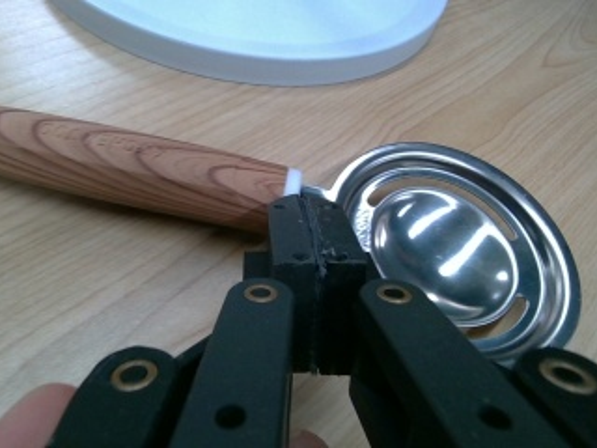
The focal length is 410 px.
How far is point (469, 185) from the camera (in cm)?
14.4
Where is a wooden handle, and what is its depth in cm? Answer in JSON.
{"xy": [152, 172], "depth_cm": 10.5}
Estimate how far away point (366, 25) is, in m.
0.175
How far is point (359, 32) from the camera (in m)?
0.170
